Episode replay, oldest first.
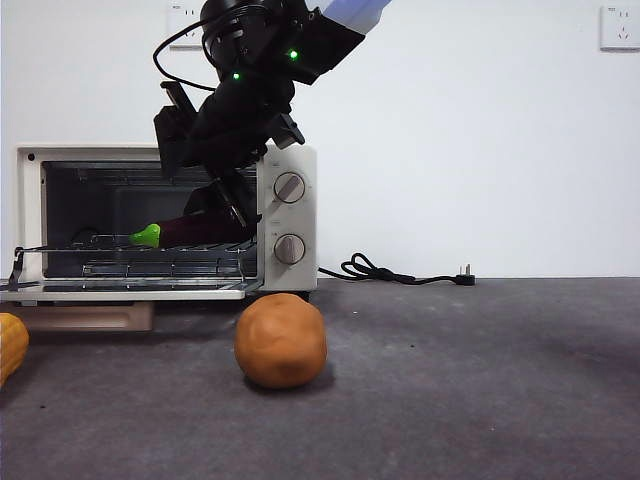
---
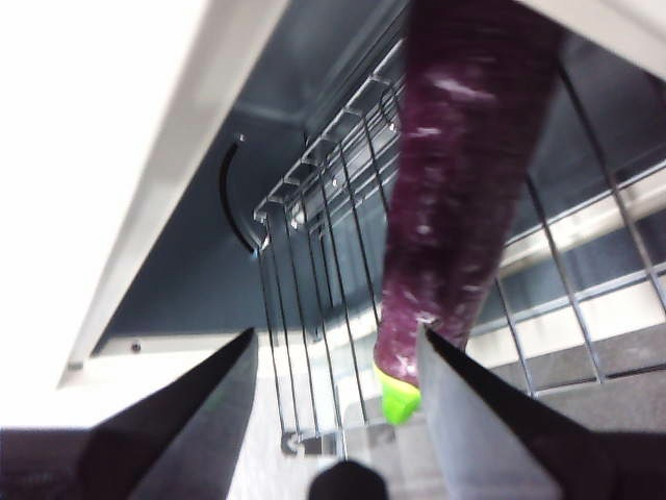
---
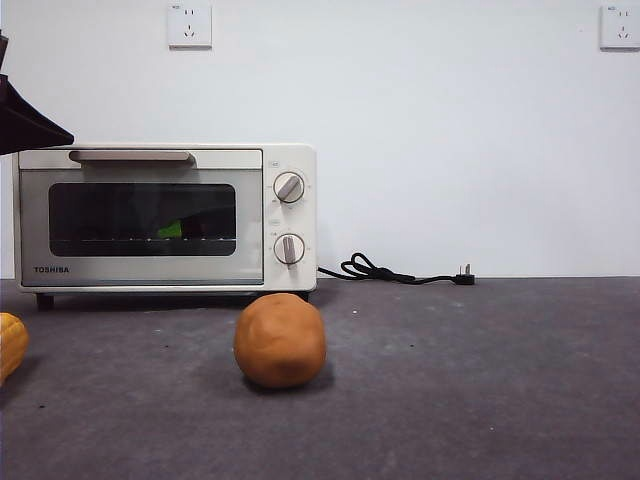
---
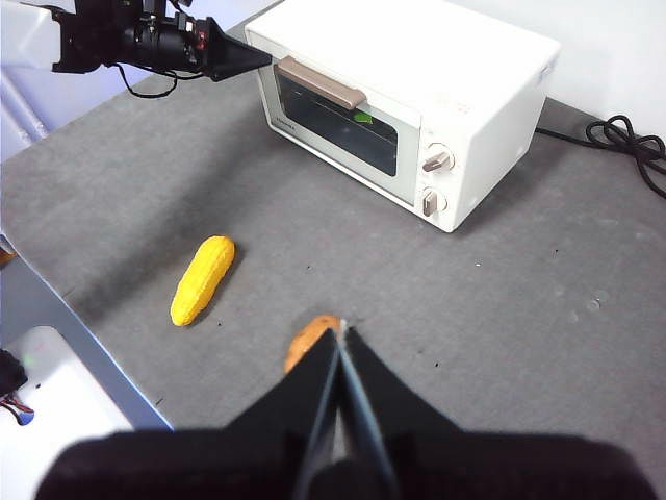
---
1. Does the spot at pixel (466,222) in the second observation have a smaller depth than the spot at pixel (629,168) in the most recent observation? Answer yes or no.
Yes.
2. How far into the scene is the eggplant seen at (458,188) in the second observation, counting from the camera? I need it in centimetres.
13.7
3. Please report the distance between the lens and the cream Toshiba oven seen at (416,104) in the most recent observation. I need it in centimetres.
52.5
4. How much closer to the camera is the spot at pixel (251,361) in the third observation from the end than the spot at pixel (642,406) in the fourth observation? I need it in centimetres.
41.2
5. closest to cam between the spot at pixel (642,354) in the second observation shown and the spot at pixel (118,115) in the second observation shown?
spot at pixel (118,115) in the second observation shown
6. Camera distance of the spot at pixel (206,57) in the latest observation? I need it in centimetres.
55.1
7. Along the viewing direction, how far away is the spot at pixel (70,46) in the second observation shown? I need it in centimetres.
10.2
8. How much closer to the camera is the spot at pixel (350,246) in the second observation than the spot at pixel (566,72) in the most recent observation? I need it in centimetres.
44.2
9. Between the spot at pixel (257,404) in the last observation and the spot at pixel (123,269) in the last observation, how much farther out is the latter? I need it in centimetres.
57.5
